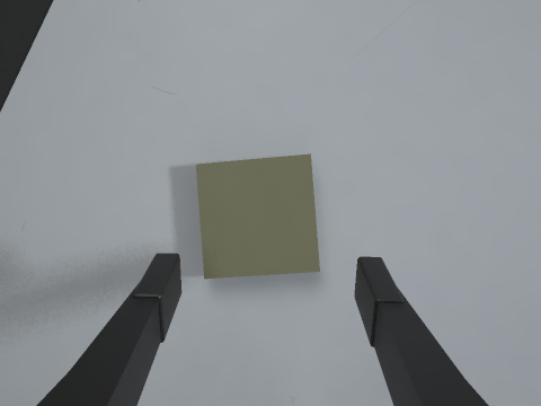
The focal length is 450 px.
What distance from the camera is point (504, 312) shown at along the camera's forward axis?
202mm

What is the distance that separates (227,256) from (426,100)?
11.4 cm

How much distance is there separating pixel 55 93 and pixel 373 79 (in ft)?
0.501

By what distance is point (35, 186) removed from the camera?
0.725 feet

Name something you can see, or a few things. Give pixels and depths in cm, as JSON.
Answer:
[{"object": "tile", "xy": [257, 217], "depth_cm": 20.3}]

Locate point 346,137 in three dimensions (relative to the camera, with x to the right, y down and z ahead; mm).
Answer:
(35, -30, 208)

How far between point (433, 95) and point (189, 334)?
157 millimetres

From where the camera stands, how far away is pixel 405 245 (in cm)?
20.6

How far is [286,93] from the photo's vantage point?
8.30 inches

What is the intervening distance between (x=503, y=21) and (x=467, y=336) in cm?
14.1

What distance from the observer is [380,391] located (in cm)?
20.6

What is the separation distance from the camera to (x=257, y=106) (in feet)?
0.696

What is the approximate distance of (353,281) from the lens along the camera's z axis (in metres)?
0.208

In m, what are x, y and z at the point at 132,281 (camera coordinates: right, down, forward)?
(-0.066, 0.038, 0.216)

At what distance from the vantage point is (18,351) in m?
0.221
